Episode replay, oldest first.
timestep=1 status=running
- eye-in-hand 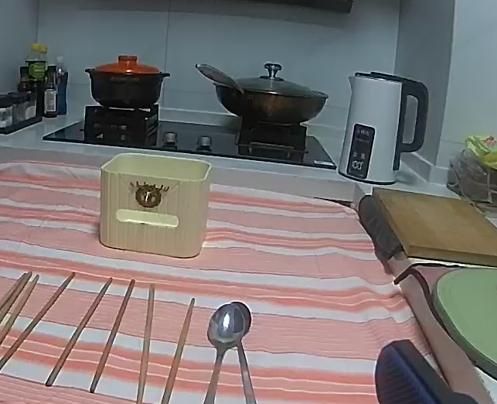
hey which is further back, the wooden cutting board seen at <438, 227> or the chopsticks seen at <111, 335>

the wooden cutting board

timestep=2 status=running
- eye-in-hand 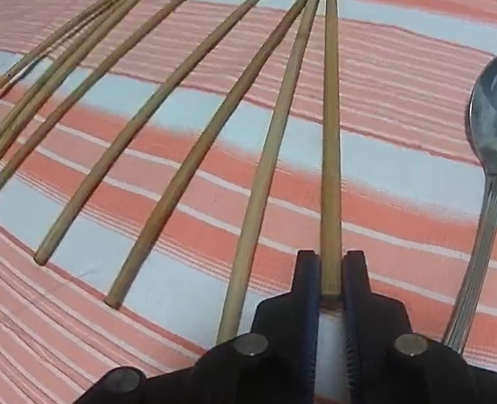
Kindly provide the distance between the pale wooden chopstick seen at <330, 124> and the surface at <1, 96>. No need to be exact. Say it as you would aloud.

twenty-one centimetres

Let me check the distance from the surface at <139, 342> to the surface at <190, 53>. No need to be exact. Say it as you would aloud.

fifteen centimetres

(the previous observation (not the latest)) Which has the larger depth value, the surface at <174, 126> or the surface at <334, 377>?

the surface at <174, 126>

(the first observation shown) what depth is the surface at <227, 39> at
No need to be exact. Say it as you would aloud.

one hundred forty-seven centimetres

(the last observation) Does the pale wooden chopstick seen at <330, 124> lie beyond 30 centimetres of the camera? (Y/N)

N

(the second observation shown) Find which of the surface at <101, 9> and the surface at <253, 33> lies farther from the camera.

the surface at <101, 9>

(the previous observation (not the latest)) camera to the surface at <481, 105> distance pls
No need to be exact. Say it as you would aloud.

one hundred seven centimetres

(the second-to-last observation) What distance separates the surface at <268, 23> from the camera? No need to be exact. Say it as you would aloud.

one hundred forty-six centimetres

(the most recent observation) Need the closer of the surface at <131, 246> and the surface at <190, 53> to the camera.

the surface at <131, 246>

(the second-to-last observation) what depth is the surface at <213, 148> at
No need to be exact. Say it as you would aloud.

one hundred seventeen centimetres

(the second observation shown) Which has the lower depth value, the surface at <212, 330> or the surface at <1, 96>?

the surface at <212, 330>

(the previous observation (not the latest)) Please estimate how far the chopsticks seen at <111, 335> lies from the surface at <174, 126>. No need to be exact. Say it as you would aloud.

one hundred two centimetres

